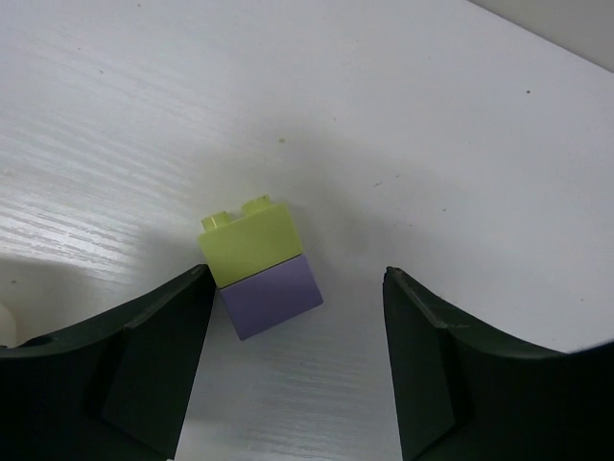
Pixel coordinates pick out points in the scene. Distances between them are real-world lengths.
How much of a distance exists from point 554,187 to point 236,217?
16.2 centimetres

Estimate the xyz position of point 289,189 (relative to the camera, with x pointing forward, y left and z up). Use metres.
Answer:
(0.159, 0.007, 0.019)

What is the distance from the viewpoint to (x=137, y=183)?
14.5 cm

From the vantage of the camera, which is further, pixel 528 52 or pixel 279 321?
pixel 528 52

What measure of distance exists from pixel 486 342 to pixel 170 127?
0.132 meters

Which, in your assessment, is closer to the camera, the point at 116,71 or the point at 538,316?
the point at 116,71

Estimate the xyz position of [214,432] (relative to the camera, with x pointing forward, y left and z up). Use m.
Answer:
(0.153, 0.038, -0.081)

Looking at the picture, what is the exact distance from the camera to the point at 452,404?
0.234 feet

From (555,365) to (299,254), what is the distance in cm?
10.0

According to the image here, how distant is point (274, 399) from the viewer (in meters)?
0.159

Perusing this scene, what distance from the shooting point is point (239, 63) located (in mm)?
154

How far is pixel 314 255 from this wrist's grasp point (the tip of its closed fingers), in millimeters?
17

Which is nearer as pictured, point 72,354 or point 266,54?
point 72,354

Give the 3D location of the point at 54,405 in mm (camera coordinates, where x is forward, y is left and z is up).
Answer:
(60, 41, -28)

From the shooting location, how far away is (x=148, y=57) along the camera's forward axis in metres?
0.145

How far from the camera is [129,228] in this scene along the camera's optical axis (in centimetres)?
14.5

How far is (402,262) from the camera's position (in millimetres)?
172

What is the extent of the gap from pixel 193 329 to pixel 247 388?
0.152 feet

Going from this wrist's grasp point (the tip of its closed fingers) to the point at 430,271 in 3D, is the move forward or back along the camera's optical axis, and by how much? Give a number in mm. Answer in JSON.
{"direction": "forward", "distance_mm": 26}

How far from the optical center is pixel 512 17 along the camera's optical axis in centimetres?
18.1

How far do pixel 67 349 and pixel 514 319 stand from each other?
19.1 cm

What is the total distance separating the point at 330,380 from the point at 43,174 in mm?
141

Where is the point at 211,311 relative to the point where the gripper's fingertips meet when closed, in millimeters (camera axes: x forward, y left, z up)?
(2, 32, -15)

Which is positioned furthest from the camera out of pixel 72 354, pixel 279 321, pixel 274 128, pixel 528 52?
pixel 528 52

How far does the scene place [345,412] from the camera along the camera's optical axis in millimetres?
167

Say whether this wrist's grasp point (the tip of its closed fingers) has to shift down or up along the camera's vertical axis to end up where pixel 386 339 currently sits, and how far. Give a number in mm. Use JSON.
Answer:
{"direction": "down", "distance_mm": 31}

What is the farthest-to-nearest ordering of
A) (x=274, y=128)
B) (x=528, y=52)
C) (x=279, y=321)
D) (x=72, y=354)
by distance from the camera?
(x=528, y=52), (x=274, y=128), (x=279, y=321), (x=72, y=354)
